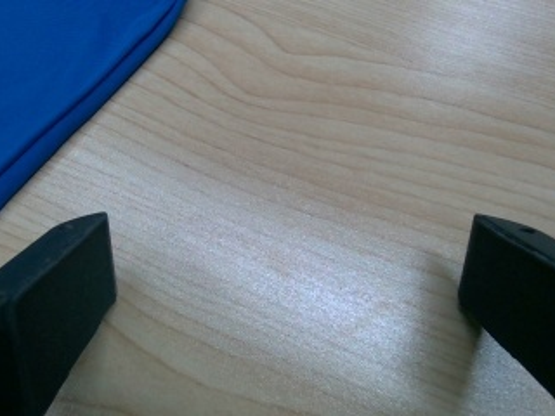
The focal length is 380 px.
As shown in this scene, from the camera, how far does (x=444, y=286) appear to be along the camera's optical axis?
0.103 m

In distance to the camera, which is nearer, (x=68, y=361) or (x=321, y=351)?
(x=68, y=361)

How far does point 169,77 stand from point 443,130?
9.5 cm

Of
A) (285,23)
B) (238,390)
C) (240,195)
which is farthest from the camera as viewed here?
(285,23)

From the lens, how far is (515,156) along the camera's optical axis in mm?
124

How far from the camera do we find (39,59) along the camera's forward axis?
0.131 meters

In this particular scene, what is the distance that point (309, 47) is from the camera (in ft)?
0.464

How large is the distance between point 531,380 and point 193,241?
0.297 ft

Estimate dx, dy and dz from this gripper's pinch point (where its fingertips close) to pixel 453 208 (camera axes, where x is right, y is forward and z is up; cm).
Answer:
(5.0, 0.1, 0.6)

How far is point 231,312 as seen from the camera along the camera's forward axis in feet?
0.316

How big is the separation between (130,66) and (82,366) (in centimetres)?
9.9

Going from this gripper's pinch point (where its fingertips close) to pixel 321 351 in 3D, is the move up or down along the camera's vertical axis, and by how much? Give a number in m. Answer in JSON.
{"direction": "down", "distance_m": 0.029}

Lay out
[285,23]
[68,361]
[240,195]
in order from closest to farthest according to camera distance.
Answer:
[68,361], [240,195], [285,23]

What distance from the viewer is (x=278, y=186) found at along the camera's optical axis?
0.114m

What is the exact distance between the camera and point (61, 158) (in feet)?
0.376

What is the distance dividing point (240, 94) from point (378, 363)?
0.093 m

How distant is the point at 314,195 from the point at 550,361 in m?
0.065

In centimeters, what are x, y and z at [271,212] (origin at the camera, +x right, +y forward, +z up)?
(-0.2, 11.0, -0.1)

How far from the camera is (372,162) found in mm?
120

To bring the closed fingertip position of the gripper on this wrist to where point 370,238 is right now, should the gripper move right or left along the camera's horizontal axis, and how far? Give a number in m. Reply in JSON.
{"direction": "right", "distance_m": 0.025}

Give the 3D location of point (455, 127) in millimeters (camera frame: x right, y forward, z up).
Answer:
(58, 128, 27)

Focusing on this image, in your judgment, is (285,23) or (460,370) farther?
(285,23)

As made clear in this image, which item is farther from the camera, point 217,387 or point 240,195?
point 240,195

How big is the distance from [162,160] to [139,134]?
0.044ft

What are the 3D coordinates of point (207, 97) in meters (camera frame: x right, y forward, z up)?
(-0.024, 0.128, 0.038)

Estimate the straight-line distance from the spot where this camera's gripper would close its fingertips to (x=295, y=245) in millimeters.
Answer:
9

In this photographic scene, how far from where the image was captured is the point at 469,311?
0.314 ft
